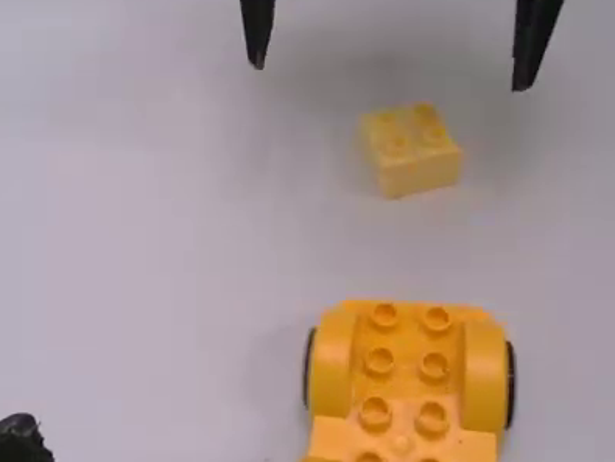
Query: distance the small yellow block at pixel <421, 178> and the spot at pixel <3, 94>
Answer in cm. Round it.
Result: 24
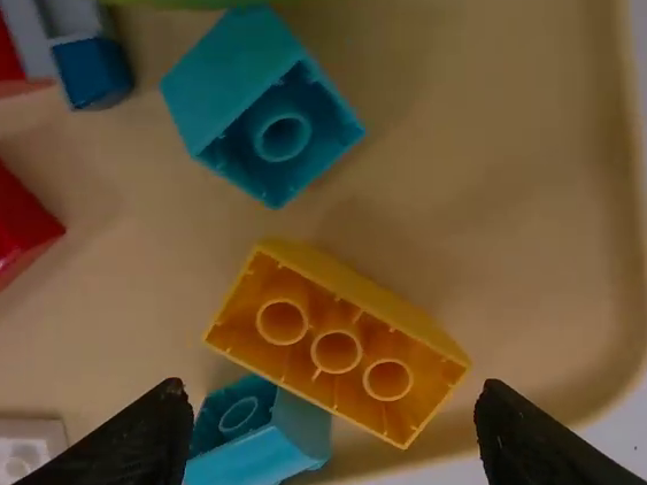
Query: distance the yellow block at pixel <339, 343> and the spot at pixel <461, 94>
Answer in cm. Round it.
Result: 7
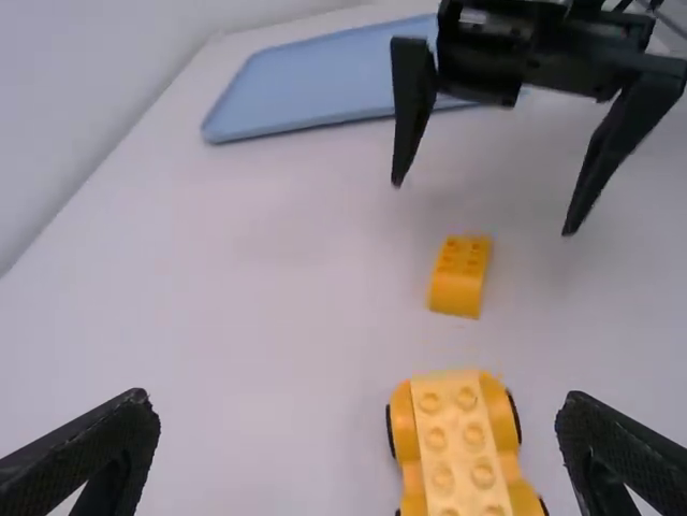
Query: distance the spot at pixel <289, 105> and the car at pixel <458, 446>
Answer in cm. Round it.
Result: 46
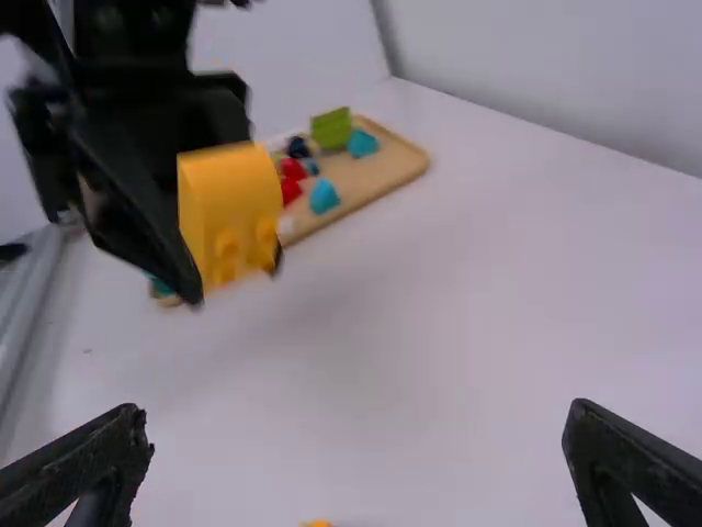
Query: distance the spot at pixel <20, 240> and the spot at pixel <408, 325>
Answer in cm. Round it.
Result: 72
